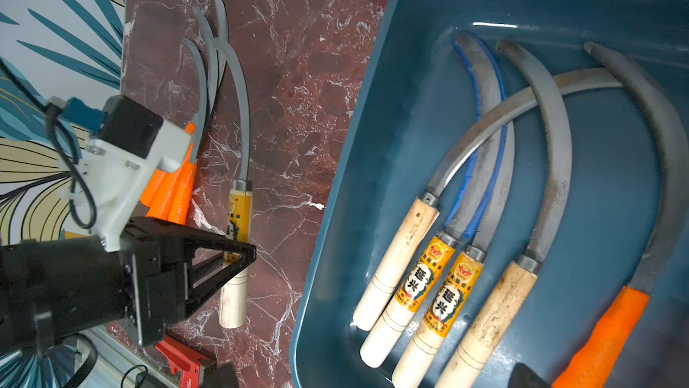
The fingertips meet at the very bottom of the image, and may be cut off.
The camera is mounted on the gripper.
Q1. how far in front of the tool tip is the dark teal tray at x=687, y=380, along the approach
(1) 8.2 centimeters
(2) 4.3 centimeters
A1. (2) 4.3 centimeters

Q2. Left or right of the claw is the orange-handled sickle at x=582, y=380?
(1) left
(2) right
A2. (2) right

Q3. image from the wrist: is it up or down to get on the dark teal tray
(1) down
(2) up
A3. (1) down

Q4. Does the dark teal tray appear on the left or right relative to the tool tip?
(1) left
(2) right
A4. (2) right

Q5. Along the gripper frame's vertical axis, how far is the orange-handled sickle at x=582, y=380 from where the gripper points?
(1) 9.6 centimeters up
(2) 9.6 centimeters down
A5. (2) 9.6 centimeters down

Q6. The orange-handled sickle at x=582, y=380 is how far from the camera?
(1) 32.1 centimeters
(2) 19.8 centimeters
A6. (2) 19.8 centimeters

